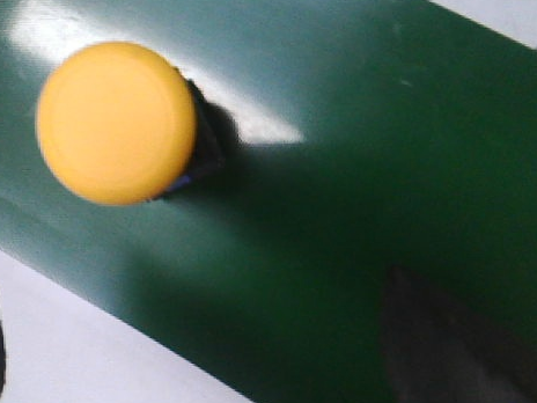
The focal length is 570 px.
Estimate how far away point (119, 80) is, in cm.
11.4
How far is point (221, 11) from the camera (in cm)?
20.2
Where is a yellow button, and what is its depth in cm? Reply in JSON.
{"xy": [115, 110], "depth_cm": 11.5}
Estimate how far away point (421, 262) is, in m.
0.194
